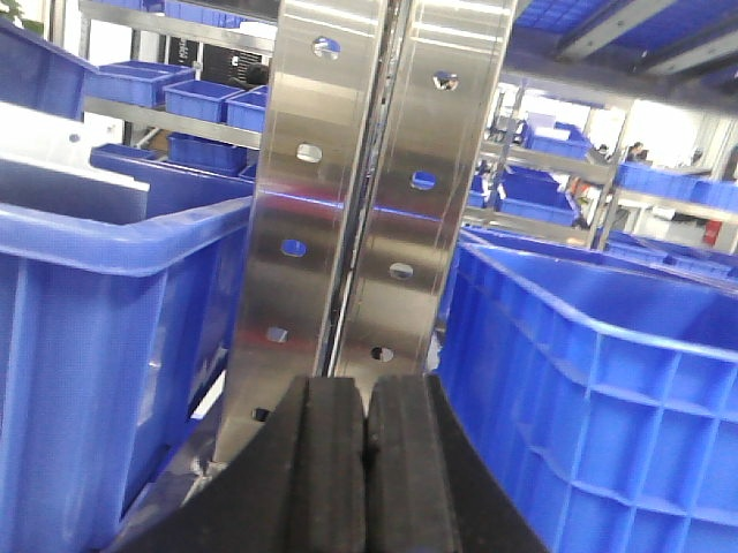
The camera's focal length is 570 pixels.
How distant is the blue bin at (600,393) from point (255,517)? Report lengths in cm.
22.6 centimetres
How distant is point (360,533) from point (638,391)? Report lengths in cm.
22.2 centimetres
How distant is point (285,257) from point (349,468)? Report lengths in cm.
21.0 centimetres
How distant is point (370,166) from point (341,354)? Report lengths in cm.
10.4 centimetres
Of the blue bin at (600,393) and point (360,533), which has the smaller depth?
Point (360,533) is in front.
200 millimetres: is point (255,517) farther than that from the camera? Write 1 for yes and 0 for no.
0
